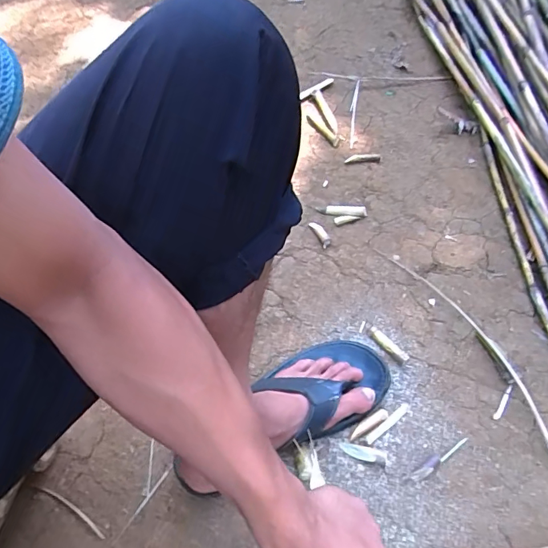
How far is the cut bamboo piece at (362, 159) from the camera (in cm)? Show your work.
Edges: (344, 160), (381, 158)
Physical span ≈ 6.8 cm
Span in the image = √((381 - 344)² + (160 - 158)²) = 37 px
Focal length ≈ 460 px
Distance = focal length · physical span / span in the image = 460 · 6.8 / 37 = 84.5 cm
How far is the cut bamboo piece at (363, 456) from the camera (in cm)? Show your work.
Edges: (340, 448), (387, 459)
Physical span ≈ 5.9 cm
Span in the image = √((387 - 340)² + (459 - 448)²) = 48 px
Distance = focal length · physical span / span in the image = 460 · 5.9 / 48 = 56.5 cm
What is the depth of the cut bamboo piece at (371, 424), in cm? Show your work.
Edges: (349, 437), (387, 411)
Physical span ≈ 5.7 cm
Span in the image = √((387 - 349)² + (437 - 411)²) = 46 px
Distance = focal length · physical span / span in the image = 460 · 5.7 / 46 = 57.0 cm
